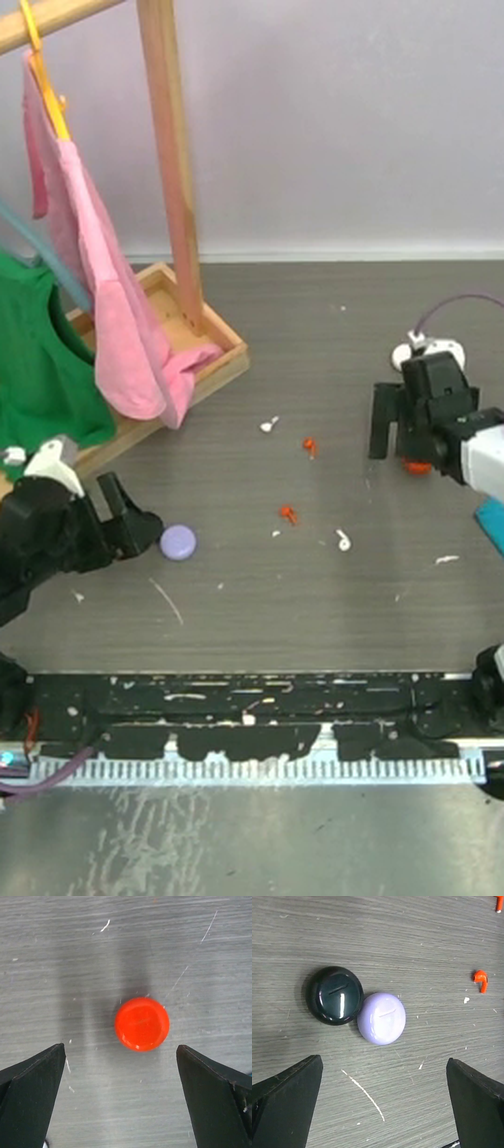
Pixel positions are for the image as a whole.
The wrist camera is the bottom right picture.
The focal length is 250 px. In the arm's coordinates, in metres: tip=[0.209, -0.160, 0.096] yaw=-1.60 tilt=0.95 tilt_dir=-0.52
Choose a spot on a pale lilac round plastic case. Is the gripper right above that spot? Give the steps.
Pale lilac round plastic case: pixel (381, 1017)
Going straight down, the gripper lands at: (331, 1045)
Gap right in the picture: about 0.039 m
Gap up in the picture: about 0.025 m
Picture right, in the arm's axes = (cos(yaw), sin(yaw)) = (cos(-1.60), sin(-1.60)) = (-0.029, -1.000)
Picture up, in the arm's axes = (-sin(yaw), cos(yaw)) = (1.000, -0.029)
Move = gap right * picture right + gap up * picture up = 0.039 * (-0.029, -1.000) + 0.025 * (1.000, -0.029) = (0.024, -0.040) m
Goal = tip + move = (0.209, -0.160) + (0.024, -0.040) = (0.233, -0.200) m
Distance to move = sqrt(0.024^2 + (-0.040)^2) = 0.047 m
Lined up (within 0.02 m)? 0.047 >= 0.02, so no
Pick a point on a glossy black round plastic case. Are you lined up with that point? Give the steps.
Glossy black round plastic case: pixel (334, 995)
Going straight down, the gripper lands at: (331, 1045)
Gap right in the picture: about -0.005 m
Gap up in the picture: about 0.043 m
Picture right, in the arm's axes = (cos(yaw), sin(yaw)) = (cos(-1.60), sin(-1.60)) = (-0.029, -1.000)
Picture up, in the arm's axes = (-sin(yaw), cos(yaw)) = (1.000, -0.029)
Move = gap right * picture right + gap up * picture up = -0.005 * (-0.029, -1.000) + 0.043 * (1.000, -0.029) = (0.043, 0.004) m
Goal = tip + move = (0.209, -0.160) + (0.043, 0.004) = (0.252, -0.156) m
Distance to move = sqrt(0.043^2 + 0.004^2) = 0.043 m
Lined up (within 0.02 m)? 0.043 >= 0.02, so no
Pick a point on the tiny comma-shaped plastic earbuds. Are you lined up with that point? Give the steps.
Tiny comma-shaped plastic earbuds: pixel (480, 980)
Going straight down, the gripper lands at: (331, 1045)
Gap right in the picture: about 0.194 m
Gap up in the picture: about 0.073 m
Picture right, in the arm's axes = (cos(yaw), sin(yaw)) = (cos(-1.60), sin(-1.60)) = (-0.029, -1.000)
Picture up, in the arm's axes = (-sin(yaw), cos(yaw)) = (1.000, -0.029)
Move = gap right * picture right + gap up * picture up = 0.194 * (-0.029, -1.000) + 0.073 * (1.000, -0.029) = (0.067, -0.196) m
Goal = tip + move = (0.209, -0.160) + (0.067, -0.196) = (0.276, -0.356) m
Distance to move = sqrt(0.067^2 + (-0.196)^2) = 0.207 m
Lined up (within 0.02 m)? 0.207 >= 0.02, so no
